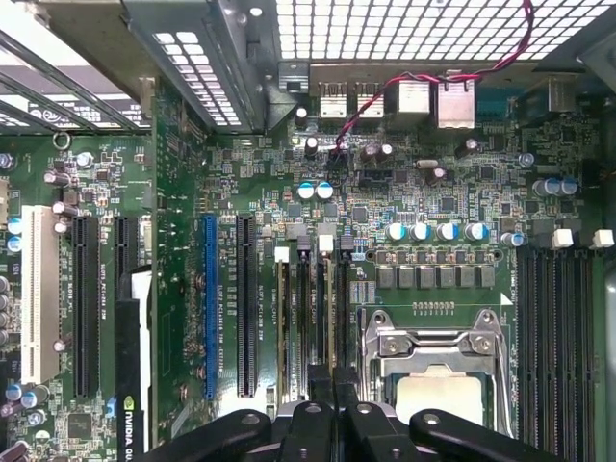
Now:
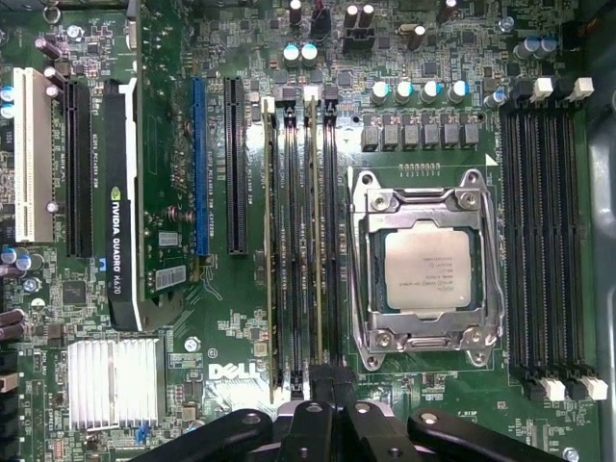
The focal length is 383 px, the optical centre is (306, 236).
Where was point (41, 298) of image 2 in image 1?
[46, 431]
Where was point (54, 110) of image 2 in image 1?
[62, 238]
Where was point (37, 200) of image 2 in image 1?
[43, 338]
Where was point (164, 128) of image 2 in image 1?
[177, 309]
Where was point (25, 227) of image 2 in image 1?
[31, 368]
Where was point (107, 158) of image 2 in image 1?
[120, 365]
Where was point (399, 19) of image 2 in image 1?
[418, 152]
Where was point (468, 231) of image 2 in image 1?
[480, 377]
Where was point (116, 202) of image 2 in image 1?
[130, 412]
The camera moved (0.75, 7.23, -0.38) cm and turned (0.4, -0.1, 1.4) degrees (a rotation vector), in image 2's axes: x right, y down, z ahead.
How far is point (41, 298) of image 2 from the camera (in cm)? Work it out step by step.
Same point in image 1: (46, 431)
Lens distortion: small
Corrected for the turn = (46, 431) rotated by (-0.4, 0.1, -1.4) degrees = (51, 440)
Disparity in y = 440 - 298 = 142 px
Pixels from centre = 440 - 236 = 204 px
Depth = (focal length * move down - pixels from centre * move ahead) / disparity = (383 * 7.23 - 204 * (-0.38)) / 142 = (2769.09 - (-77.52)) / 142 = 2846.61 / 142 = 20.0 cm
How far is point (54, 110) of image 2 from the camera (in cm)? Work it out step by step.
Same point in image 1: (62, 238)
Lens distortion: small
Corrected for the turn = (62, 238) rotated by (-0.4, 0.1, -1.4) degrees = (63, 247)
Disparity in y = 247 - 110 = 137 px
Pixels from centre = 247 - 236 = 11 px
Depth = (focal length * move down - pixels from centre * move ahead) / disparity = (383 * 7.23 - 11 * (-0.38)) / 137 = (2769.09 - (-4.18)) / 137 = 2773.27 / 137 = 20.2 cm
